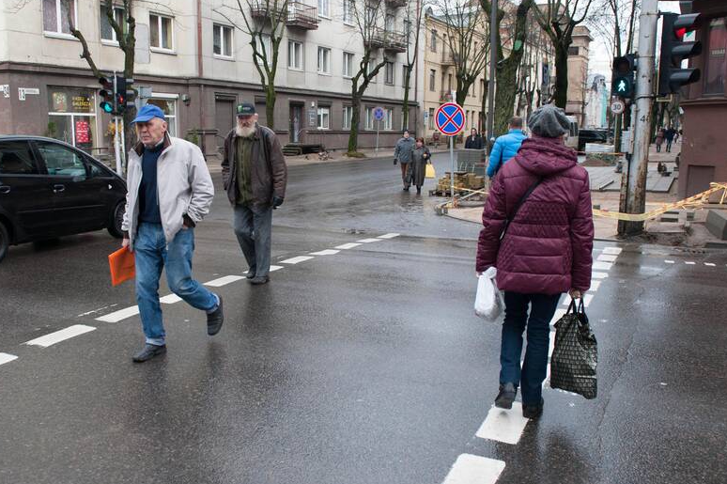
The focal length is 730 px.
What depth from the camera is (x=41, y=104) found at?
2612 centimetres

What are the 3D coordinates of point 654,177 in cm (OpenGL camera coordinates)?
(1002, 224, -2607)

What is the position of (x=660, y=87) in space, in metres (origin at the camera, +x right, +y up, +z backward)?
(4.37, 2.27, -11.14)

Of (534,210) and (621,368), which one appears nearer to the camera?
(534,210)

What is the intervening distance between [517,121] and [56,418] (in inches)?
288

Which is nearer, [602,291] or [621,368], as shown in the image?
[621,368]

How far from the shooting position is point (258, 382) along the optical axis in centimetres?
494

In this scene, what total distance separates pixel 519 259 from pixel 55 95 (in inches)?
1049

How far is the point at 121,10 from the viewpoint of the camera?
29424 millimetres

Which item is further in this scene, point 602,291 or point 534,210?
point 602,291

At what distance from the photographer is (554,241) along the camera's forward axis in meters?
4.08

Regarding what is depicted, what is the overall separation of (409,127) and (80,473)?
54754 millimetres

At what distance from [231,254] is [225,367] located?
505cm

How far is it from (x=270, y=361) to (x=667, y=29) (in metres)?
8.43

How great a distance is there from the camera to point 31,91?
25703 millimetres

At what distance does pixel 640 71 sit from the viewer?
11.6 meters

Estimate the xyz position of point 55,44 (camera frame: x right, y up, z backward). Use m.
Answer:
(-11.51, 7.39, -26.79)

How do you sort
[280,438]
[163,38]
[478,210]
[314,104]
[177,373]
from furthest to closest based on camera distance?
[314,104]
[163,38]
[478,210]
[177,373]
[280,438]

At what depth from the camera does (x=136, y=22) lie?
30.2 m

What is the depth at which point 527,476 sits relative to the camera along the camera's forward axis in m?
3.67

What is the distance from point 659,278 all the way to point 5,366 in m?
7.24

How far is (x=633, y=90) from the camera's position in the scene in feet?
38.3

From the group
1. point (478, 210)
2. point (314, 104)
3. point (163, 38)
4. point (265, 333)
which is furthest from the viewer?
point (314, 104)
